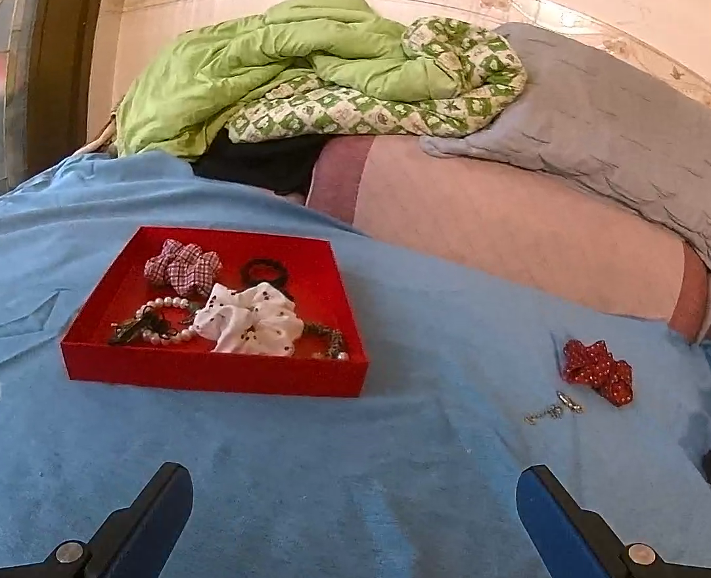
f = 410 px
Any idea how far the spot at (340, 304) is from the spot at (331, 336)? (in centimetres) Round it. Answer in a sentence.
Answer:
It's about 5 cm.
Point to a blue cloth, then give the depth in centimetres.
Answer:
(363, 523), 20 cm
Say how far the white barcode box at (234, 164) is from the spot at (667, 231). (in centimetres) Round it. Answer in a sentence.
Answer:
This photo doesn't show any white barcode box.
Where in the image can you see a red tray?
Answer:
(205, 368)
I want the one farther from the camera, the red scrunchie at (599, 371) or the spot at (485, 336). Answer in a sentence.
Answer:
It would be the spot at (485, 336).
